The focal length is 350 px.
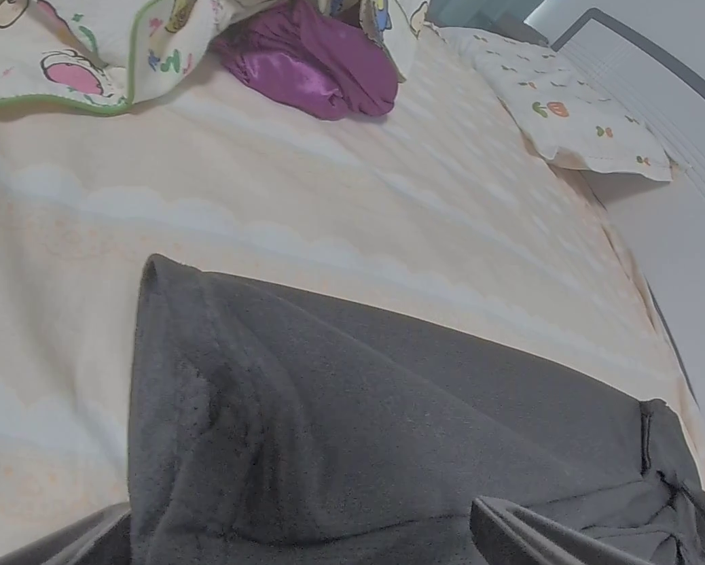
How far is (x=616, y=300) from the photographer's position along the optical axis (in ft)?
1.551

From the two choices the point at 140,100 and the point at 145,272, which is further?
the point at 140,100

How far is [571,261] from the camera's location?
0.395 meters

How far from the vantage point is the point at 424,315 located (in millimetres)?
167

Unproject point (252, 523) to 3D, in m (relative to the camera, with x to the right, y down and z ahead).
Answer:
(-0.022, 0.056, 0.069)

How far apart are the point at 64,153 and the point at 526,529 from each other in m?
0.187

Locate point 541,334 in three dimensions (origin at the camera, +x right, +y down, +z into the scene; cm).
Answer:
(13.6, 3.3, 23.8)

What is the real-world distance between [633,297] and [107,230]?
31.91 inches

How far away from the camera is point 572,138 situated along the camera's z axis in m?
0.636

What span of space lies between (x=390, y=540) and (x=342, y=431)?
0.115 ft

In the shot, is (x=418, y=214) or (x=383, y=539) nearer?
(x=383, y=539)

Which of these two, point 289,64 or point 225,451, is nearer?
point 225,451

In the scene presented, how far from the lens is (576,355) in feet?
0.862

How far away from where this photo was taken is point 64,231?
91 millimetres

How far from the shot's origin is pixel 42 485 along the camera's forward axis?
0.055 m

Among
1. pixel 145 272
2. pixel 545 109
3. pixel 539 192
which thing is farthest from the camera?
pixel 545 109

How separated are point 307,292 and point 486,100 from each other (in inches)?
28.09

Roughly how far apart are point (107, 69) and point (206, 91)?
0.052 meters

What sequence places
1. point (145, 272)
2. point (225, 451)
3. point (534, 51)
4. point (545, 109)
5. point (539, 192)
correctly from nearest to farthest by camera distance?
point (225, 451), point (145, 272), point (539, 192), point (545, 109), point (534, 51)

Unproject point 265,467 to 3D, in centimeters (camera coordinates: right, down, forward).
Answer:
(-2.1, 4.4, 7.6)

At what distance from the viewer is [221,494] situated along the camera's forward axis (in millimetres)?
69

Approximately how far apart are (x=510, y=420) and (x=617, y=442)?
0.158 metres

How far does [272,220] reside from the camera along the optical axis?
5.66 inches
